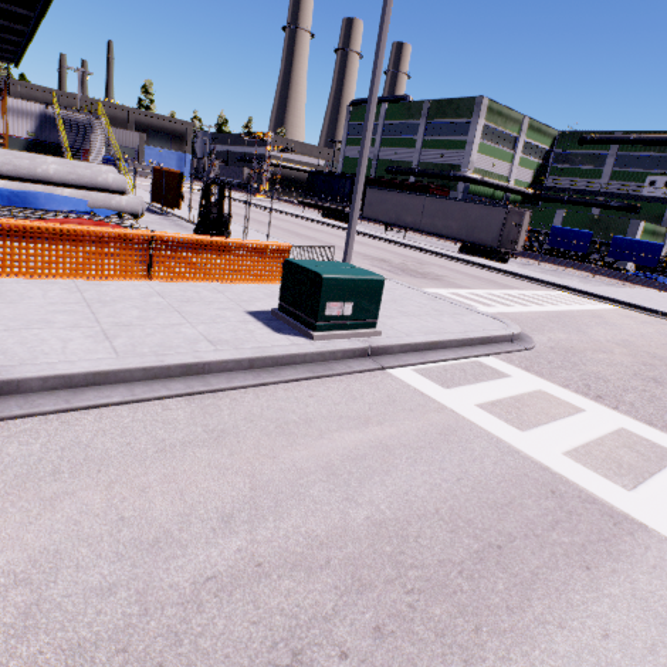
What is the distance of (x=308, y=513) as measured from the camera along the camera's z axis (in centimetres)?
395

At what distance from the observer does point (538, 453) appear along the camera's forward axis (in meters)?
5.49

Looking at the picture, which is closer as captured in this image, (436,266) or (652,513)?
(652,513)

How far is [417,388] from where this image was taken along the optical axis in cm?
695

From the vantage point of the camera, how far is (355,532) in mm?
3791

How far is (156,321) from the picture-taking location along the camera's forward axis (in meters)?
7.34

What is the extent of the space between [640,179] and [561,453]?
186 ft

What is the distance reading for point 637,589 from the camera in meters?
3.55

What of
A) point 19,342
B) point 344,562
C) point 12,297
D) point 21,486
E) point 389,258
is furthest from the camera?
point 389,258

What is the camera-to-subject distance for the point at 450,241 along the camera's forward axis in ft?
131

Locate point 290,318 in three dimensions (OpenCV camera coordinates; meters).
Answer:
(-0.74, -0.28, 8.17)

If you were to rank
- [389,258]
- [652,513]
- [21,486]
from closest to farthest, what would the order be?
[21,486], [652,513], [389,258]

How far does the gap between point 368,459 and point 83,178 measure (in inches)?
742

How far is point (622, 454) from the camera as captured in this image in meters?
5.76

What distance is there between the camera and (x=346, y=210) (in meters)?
42.4

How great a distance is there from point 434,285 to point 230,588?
1463cm

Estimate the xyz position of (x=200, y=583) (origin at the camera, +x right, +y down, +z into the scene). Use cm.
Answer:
(-87, 167, 316)

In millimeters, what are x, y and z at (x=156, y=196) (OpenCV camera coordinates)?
(-9582, -7561, 25542)

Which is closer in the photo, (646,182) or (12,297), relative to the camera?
(12,297)

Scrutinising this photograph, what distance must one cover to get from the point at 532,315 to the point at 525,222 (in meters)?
17.8

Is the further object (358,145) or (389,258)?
(358,145)

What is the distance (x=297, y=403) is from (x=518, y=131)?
56692 mm

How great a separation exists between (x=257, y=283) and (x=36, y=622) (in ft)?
28.8
